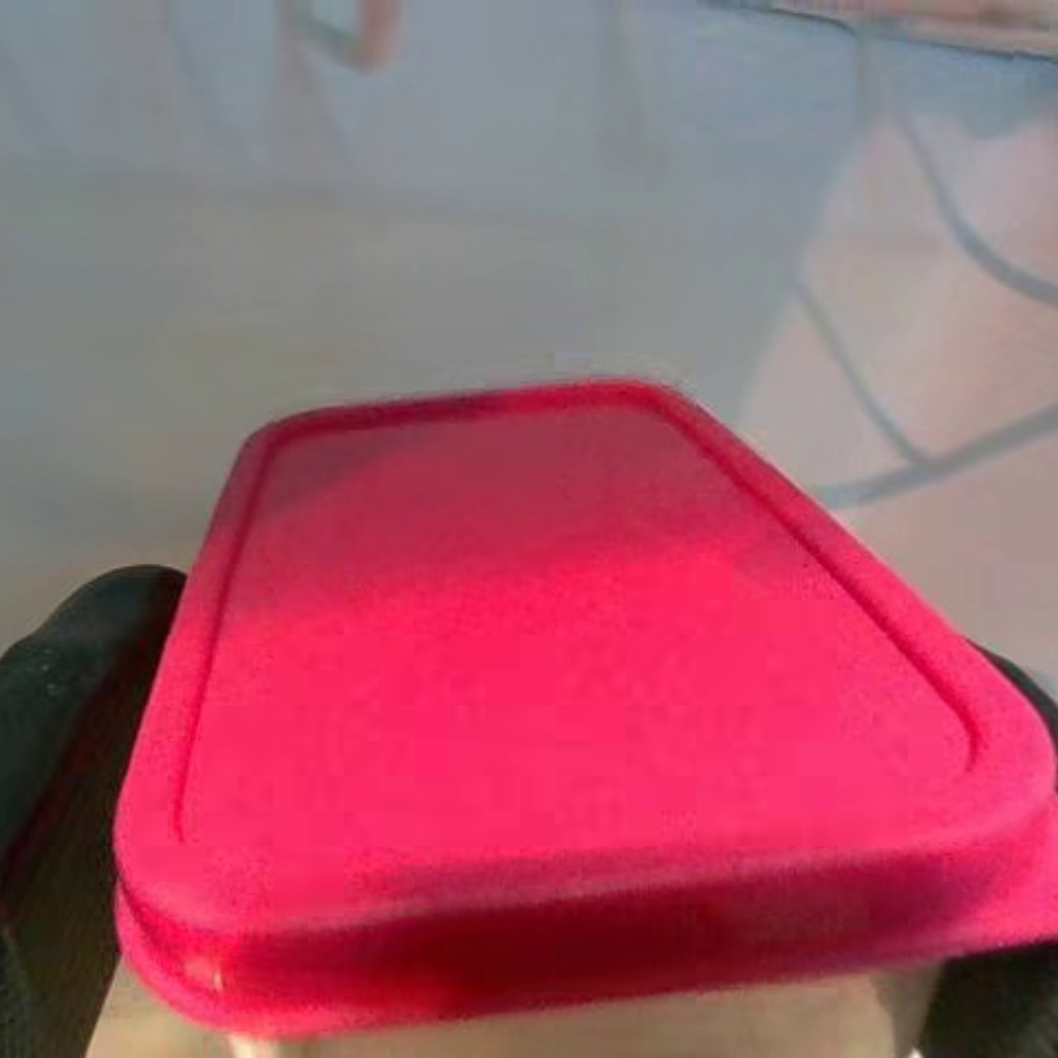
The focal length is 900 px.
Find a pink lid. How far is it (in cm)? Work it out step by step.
Location: (543, 710)
Edges: (137, 743), (969, 646)
Span in pixels = √((969 - 137)² + (743 - 646)²) = 838 px
Actual span ≈ 5.9 cm
Depth = focal length · actual span / span in pixels = 900 · 5.9 / 838 = 6.3 cm
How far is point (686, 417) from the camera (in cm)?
9.4
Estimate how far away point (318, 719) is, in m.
0.062
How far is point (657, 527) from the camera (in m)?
0.079
